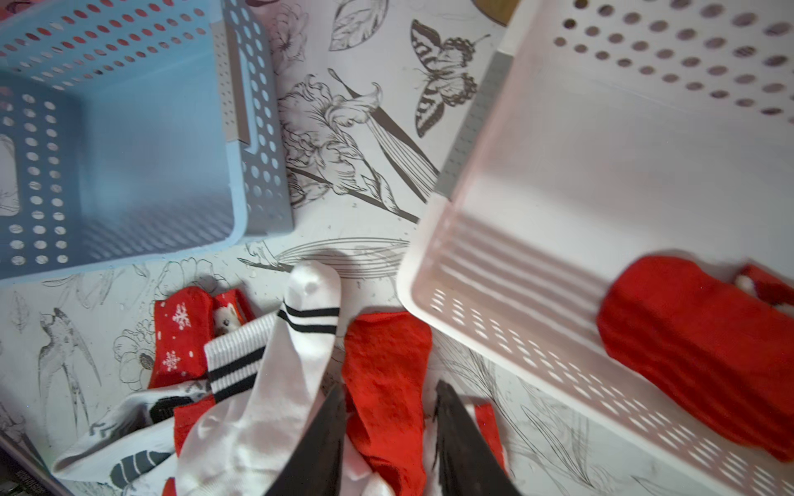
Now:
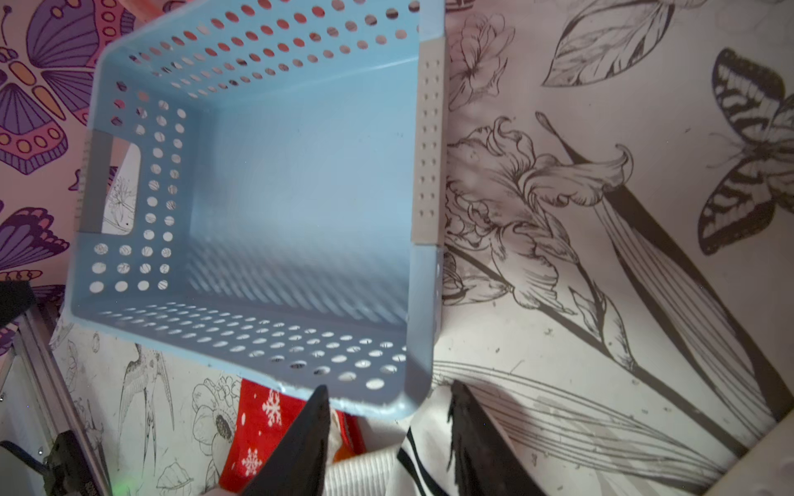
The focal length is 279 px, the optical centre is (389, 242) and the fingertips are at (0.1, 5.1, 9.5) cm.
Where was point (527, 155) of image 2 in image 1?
[327, 97]
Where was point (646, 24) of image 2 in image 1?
[377, 7]
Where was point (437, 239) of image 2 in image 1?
[239, 137]
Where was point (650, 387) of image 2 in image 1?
[406, 219]
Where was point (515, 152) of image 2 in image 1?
[320, 97]
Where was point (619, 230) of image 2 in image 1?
[380, 133]
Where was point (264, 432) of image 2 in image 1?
[178, 335]
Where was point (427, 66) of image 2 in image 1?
[217, 38]
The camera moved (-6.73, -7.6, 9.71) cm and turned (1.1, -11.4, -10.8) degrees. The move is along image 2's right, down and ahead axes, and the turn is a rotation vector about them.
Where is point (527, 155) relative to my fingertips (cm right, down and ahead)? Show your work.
Match in image 1: (327, 97)
Lens distortion: small
Corrected for the turn = (327, 97) rotated by (-1.1, 11.4, 10.8) degrees = (410, 102)
Parallax in x = 410 - 527 = -117 px
Pixels from centre = 410 - 389 = 21 px
Depth = (focal length * move right - pixels from centre * move ahead) / parallax = (279 * (-6.73) - 21 * 9.71) / (-117) = (-1877.67 - 203.91) / (-117) = -2081.58 / (-117) = 17.8 cm
Right of the camera ~ 8.8 cm
Down from the camera ~ -5.2 cm
Offset = (right, down, depth) - fingertips = (8.8, -5.2, 17.8) - (0.1, 5.1, 9.5) = (8.7, -10.3, 8.3) cm
Is that point where the fingertips would close? no
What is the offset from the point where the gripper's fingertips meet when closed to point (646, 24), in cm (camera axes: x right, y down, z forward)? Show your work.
Match in image 1: (377, 7)
Lens distortion: small
Corrected for the turn = (377, 7) rotated by (-1.1, 11.4, 10.8) degrees = (477, 17)
Parallax in x = 477 - 646 = -169 px
Pixels from centre = 477 - 389 = 88 px
Depth = (focal length * move right - pixels from centre * move ahead) / parallax = (279 * (-6.73) - 88 * 9.71) / (-169) = (-1877.67 - 854.48) / (-169) = -2732.15 / (-169) = 16.2 cm
Right of the camera ~ 15.0 cm
Down from the camera ~ -11.9 cm
Offset = (right, down, depth) - fingertips = (15.0, -11.9, 16.2) - (0.1, 5.1, 9.5) = (14.9, -17.0, 6.7) cm
Is that point where the fingertips would close? no
